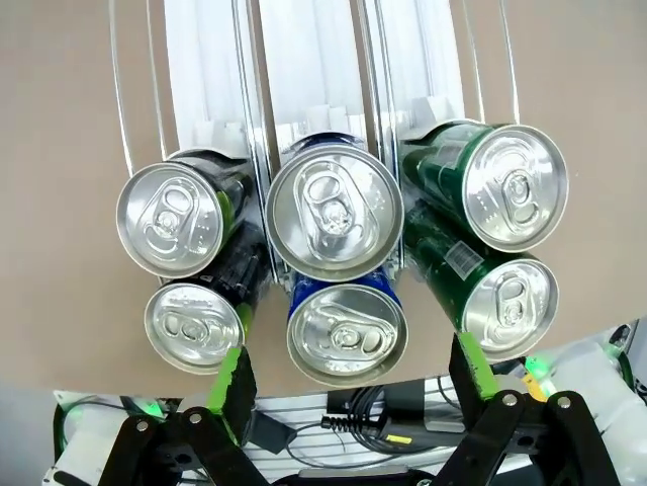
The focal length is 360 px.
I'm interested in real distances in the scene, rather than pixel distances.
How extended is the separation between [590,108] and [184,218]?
0.336 meters

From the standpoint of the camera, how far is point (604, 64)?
0.234m

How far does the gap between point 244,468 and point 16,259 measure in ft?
1.219

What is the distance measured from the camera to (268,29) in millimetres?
225

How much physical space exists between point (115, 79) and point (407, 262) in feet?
0.919

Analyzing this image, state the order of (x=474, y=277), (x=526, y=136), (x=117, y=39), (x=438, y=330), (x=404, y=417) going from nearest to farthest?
(x=526, y=136), (x=474, y=277), (x=117, y=39), (x=438, y=330), (x=404, y=417)

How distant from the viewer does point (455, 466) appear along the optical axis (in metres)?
0.077

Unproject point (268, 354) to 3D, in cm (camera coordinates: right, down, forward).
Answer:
(-5.7, 8.6, 32.3)

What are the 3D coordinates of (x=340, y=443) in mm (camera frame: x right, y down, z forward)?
(17, 306, 559)

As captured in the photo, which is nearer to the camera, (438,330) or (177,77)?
(177,77)

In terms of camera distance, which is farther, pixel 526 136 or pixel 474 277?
pixel 474 277

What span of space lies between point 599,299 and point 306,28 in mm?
382

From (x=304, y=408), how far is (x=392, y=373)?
250mm

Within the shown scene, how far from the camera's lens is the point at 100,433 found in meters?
0.463

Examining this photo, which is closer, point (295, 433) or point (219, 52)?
point (219, 52)

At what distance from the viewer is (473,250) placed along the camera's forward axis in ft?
0.536

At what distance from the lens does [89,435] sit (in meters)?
0.452

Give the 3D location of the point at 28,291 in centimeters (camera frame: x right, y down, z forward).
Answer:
(-32.3, 3.2, 29.6)

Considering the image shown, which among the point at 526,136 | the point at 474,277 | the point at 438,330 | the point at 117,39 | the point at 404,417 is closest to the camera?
the point at 526,136

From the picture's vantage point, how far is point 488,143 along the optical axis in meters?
0.127

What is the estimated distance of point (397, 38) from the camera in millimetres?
230

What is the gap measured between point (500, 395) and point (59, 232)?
361mm

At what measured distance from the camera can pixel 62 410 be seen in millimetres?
534
